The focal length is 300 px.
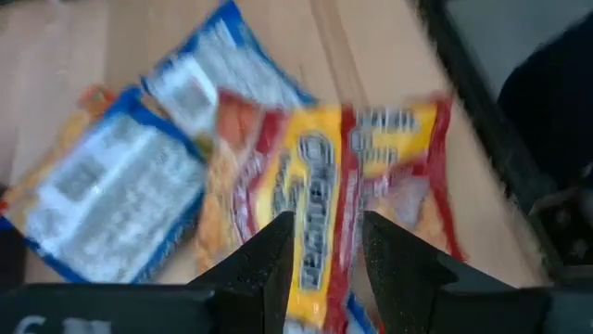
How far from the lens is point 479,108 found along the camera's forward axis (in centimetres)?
24.2

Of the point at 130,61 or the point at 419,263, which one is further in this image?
the point at 130,61

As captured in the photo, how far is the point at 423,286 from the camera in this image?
63mm

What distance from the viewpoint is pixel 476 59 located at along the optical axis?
0.852 ft

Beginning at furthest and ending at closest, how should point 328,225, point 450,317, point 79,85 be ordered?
point 79,85 > point 328,225 > point 450,317

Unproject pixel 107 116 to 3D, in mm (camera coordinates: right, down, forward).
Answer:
(-139, -39, 215)

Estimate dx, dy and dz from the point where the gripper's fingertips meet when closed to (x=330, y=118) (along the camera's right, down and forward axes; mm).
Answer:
(6, -46, 49)

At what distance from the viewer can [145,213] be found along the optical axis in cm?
20.4

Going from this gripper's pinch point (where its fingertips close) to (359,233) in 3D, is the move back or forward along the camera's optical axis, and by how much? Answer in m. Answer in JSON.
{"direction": "forward", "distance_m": 0.065}

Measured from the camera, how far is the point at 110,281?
20.4cm

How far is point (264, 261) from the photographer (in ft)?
0.224

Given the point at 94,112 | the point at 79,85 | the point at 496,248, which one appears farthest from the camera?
the point at 79,85

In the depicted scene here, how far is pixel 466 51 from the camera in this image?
0.263 meters

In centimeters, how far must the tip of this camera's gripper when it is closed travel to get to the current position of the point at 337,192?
6.2

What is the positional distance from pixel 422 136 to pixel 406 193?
0.125ft

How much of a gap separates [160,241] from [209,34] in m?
0.175

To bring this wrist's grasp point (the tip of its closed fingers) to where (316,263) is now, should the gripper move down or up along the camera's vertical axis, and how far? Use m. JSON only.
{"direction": "down", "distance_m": 0.035}

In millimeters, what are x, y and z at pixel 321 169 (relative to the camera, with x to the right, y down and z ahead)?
(12, 0, 169)

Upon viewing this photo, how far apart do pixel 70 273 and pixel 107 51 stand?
0.250 meters

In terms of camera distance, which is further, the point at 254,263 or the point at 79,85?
the point at 79,85

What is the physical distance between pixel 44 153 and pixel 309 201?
0.947 ft

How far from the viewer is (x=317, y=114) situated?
0.530 ft

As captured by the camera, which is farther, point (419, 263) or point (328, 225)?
point (328, 225)

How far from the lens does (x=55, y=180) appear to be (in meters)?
0.192

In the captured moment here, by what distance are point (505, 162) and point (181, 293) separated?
0.255 metres

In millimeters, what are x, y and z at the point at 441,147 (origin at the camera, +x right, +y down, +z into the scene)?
(97, -16, 203)

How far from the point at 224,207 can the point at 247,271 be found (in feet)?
0.439
